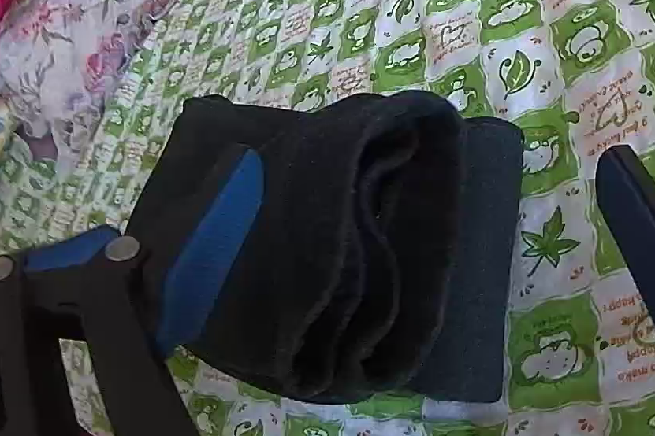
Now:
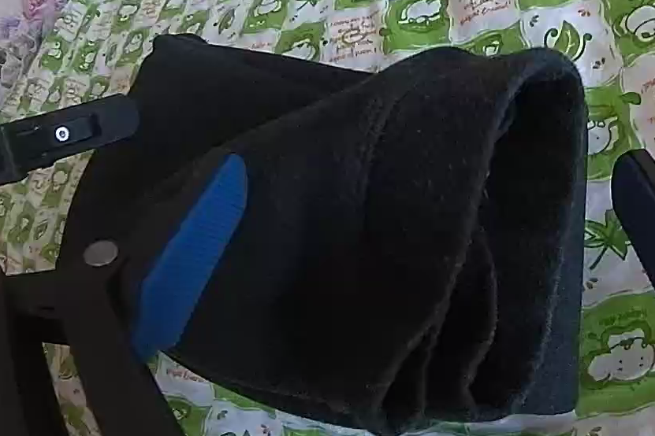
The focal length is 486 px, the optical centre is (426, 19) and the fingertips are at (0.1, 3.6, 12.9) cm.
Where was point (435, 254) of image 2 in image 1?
[325, 253]
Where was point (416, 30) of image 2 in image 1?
[399, 72]
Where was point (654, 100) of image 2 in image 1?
[589, 117]
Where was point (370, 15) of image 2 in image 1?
[364, 63]
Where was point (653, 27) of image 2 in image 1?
[592, 47]
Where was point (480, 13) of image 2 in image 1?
[449, 52]
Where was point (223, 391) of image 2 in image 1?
[244, 386]
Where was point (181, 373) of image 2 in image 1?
[214, 375]
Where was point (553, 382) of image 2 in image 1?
[465, 372]
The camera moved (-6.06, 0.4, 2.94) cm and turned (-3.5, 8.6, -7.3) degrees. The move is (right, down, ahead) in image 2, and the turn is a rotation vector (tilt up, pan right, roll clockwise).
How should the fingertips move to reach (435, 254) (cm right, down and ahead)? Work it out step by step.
Match in image 1: (325, 253)
Lens distortion: too large to triangulate
Estimated depth ~ 11.2 cm
Right of the camera ~ 0.2 cm
Down from the camera ~ 5.9 cm
Offset = (right, down, depth) - fingertips = (0.2, 5.9, 11.2) - (0.1, 3.6, 12.9) = (0.1, 2.3, -1.7) cm
Would the fingertips close on that exact spot? maybe
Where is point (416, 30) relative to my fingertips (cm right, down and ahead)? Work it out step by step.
Match in image 1: (399, 72)
Lens distortion: small
Corrected for the turn = (399, 72) rotated by (3.5, -8.6, 7.3) degrees = (320, 34)
Shift in x = 320 - 416 = -96 px
Pixels from centre = 320 - 426 = -106 px
Depth = (focal length * move right - pixels from centre * move ahead) / shift = (486 * (-6.06) - (-106) * 2.94) / (-96) = (-2945.16 - (-311.64)) / (-96) = -2633.52 / (-96) = 27.4 cm
Right of the camera = (x - centre x) * depth / focal length = (416 - 426) * 27.4 / 486 = -0.6 cm
Down from the camera = (y - centre y) * depth / focal length = (30 - 19) * 27.4 / 486 = 0.6 cm
Offset = (right, down, depth) - fingertips = (-0.6, 0.6, 27.4) - (0.1, 3.6, 12.9) = (-0.7, -3.0, 14.5) cm
Would the fingertips close on that exact spot? no
